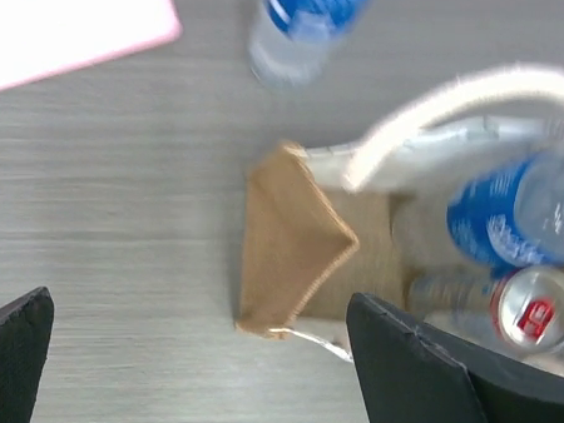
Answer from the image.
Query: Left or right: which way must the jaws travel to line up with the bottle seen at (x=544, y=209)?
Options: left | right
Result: right
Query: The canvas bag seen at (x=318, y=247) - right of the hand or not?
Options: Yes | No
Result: Yes
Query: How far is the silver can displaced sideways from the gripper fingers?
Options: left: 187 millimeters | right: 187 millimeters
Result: right: 187 millimeters
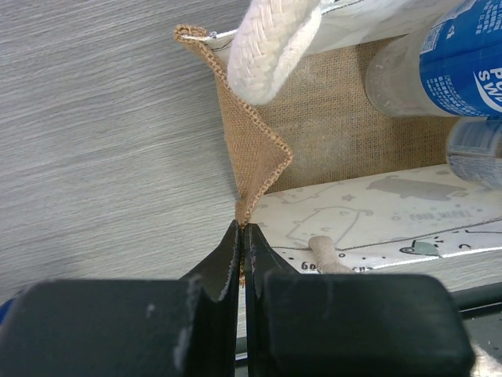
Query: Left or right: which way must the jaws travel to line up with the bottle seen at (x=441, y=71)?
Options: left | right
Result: right
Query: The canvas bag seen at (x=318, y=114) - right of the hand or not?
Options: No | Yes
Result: Yes
